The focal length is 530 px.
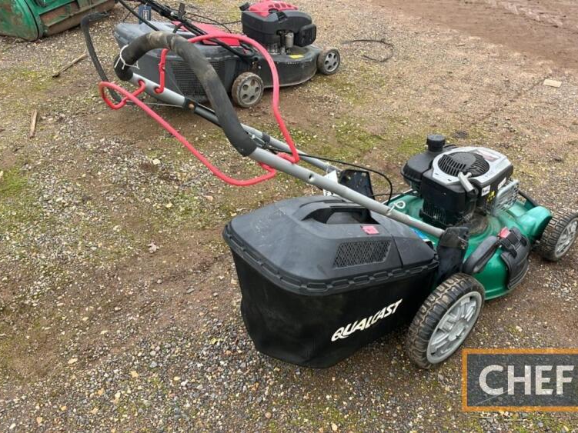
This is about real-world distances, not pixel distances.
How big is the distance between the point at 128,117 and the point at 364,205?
3.85 metres

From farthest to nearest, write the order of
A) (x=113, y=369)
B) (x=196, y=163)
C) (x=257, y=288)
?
1. (x=196, y=163)
2. (x=113, y=369)
3. (x=257, y=288)

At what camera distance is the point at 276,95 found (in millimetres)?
2218

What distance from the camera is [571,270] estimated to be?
365cm

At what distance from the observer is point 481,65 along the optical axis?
704cm

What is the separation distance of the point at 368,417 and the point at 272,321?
773 millimetres

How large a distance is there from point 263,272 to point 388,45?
6200 millimetres

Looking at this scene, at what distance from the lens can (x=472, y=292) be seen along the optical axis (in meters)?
2.74

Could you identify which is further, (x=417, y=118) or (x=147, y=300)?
(x=417, y=118)

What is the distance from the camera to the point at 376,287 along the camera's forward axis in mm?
2464

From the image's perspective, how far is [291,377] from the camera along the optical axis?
2.97 metres

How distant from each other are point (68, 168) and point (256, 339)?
120 inches

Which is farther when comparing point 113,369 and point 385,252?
point 113,369

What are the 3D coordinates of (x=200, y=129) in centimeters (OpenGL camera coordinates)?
(-88, 87, -545)

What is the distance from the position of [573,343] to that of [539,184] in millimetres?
1911

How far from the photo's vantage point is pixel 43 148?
5.23 m

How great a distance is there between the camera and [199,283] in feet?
12.0

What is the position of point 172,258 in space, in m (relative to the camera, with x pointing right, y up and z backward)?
(-0.83, -0.30, -3.90)

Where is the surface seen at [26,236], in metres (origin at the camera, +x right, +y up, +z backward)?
(-1.97, -0.15, -4.17)

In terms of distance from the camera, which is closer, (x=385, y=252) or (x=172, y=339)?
(x=385, y=252)

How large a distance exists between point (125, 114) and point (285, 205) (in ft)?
12.3

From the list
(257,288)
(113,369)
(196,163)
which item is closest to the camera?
(257,288)

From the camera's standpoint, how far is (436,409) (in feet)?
9.11
